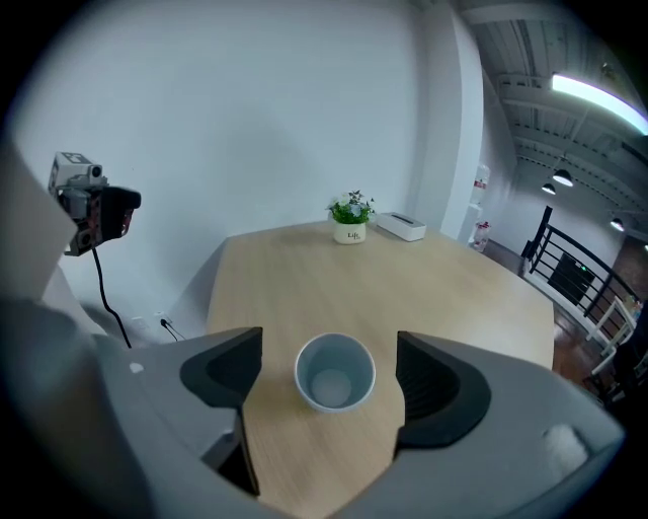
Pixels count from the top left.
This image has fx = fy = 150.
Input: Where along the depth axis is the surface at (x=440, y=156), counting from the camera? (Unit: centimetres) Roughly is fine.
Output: Approx. 79cm.
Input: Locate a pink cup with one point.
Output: I don't see any pink cup in this image.
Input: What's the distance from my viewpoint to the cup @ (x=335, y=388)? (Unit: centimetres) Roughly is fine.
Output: Approx. 17cm.
